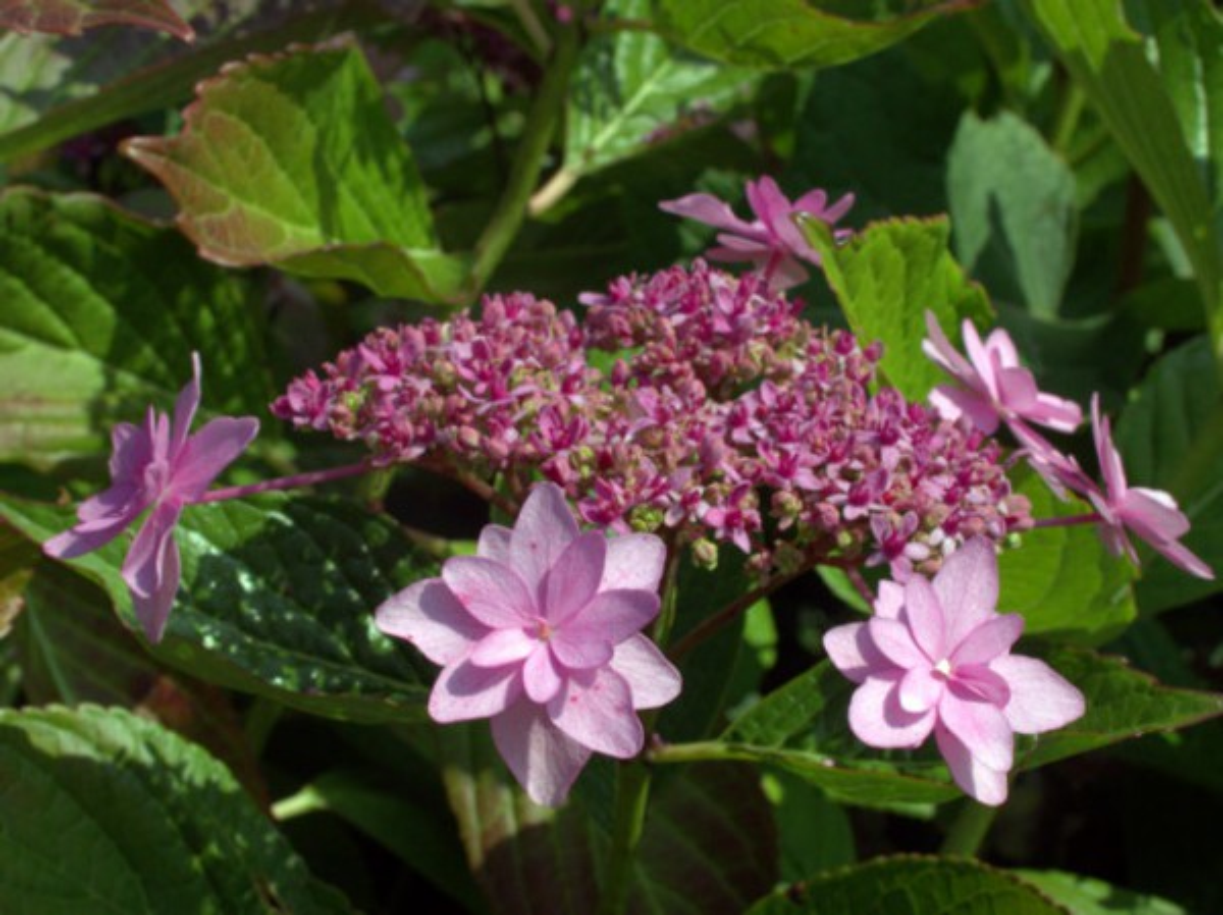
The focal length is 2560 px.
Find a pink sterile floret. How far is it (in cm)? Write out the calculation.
Position in the image: (545, 642)
Endpoints: (492, 524), (602, 752)
Apparent size = sqrt((602 - 492)^2 + (752 - 524)^2) = 253 px
Real size: about 3.8 cm
Distance from the camera = focal length * real size / apparent size = 2560 * 3.8 / 253 = 38.5 cm
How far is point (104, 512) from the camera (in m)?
0.409
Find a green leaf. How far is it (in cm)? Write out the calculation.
Position in the image: (304, 176)
Endpoints: (186, 111), (463, 270)
Apparent size = sqrt((463 - 186)^2 + (270 - 111)^2) = 319 px
Real size: about 6.5 cm
Distance from the camera = focal length * real size / apparent size = 2560 * 6.5 / 319 = 52.2 cm
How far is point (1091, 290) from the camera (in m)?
0.666
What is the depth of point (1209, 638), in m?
0.610
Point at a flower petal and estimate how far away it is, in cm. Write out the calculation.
Position in the image: (153, 569)
Endpoints: (149, 640), (164, 502)
Apparent size = sqrt((164 - 149)^2 + (640 - 502)^2) = 139 px
Real size: about 2.2 cm
Distance from the camera = focal length * real size / apparent size = 2560 * 2.2 / 139 = 40.5 cm
